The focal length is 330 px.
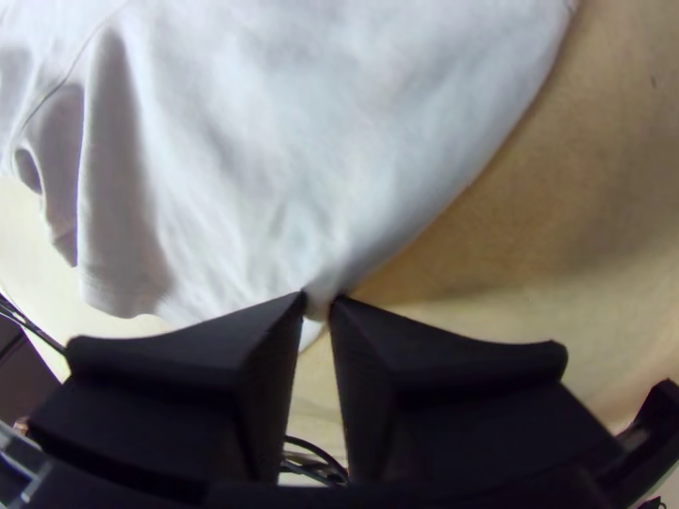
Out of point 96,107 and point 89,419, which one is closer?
point 89,419

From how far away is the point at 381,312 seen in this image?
3.26 inches

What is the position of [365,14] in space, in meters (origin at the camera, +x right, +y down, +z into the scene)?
(0.007, -0.056, 0.061)

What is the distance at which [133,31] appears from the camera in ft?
0.226

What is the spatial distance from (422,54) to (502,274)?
7.2 cm

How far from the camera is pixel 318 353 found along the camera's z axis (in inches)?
5.35

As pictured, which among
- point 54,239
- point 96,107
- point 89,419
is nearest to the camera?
point 89,419

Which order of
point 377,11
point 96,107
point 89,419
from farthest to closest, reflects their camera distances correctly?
point 96,107
point 377,11
point 89,419

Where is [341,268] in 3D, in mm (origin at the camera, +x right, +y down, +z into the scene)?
(1, 4, 101)

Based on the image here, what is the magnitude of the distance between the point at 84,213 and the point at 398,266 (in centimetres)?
12.1

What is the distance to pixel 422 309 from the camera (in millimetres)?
112

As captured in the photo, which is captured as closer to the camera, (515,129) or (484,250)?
(515,129)

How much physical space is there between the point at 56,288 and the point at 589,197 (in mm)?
318

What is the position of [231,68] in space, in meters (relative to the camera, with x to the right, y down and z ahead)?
(-0.029, -0.050, 0.074)

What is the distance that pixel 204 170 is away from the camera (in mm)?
94

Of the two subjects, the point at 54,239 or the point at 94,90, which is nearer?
the point at 94,90

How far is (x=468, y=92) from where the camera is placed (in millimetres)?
68

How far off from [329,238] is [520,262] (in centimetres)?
6.3

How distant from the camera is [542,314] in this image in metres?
0.105

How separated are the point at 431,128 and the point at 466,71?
0.058 ft

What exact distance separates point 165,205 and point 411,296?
0.311 feet

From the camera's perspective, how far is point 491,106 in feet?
0.221

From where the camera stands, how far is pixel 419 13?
0.058 m
